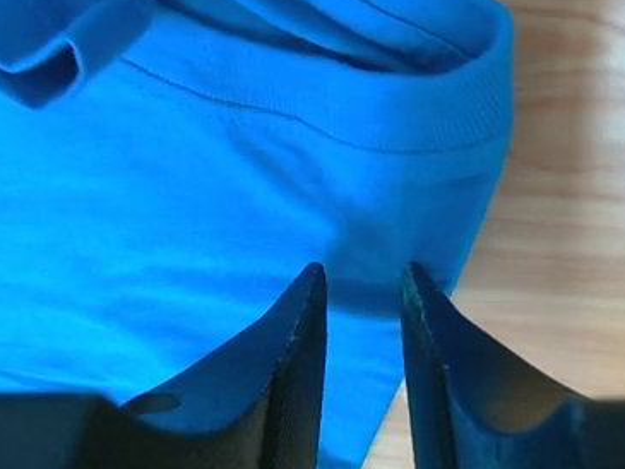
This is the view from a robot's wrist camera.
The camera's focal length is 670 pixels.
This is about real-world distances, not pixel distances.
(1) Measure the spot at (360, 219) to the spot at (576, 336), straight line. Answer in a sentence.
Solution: That's roughly 5.6 cm.
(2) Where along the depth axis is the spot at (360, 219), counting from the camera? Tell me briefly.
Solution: Looks like 14.3 cm.
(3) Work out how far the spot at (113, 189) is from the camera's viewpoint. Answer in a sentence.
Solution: The spot at (113, 189) sits about 16.1 cm away.
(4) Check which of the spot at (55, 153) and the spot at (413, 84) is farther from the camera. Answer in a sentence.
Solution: That's the spot at (55, 153).
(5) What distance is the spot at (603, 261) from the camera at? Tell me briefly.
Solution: Approximately 13.6 cm.
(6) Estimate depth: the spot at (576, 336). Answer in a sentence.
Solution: The spot at (576, 336) sits about 14.7 cm away.
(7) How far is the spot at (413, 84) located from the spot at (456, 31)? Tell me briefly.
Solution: Close to 1.2 cm.
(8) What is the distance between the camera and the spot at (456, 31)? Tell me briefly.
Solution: 11.5 cm from the camera.
